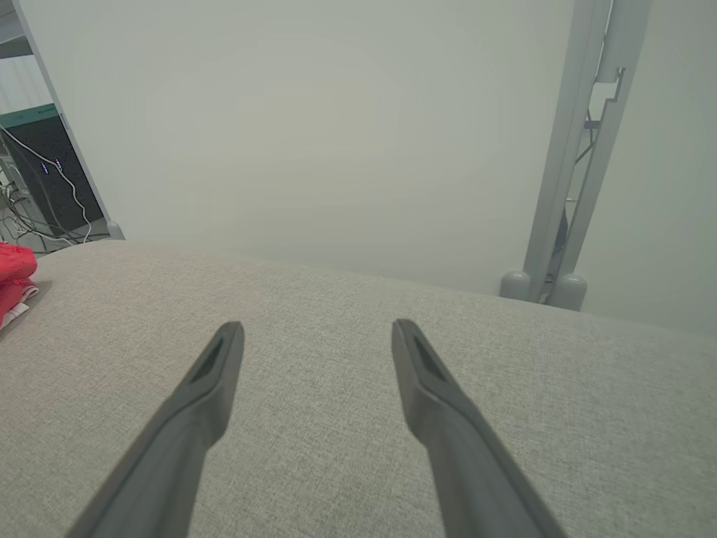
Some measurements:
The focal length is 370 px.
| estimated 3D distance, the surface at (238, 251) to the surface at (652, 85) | 69 centimeters |
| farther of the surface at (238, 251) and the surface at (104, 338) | the surface at (238, 251) |
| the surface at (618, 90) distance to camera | 46 centimeters |
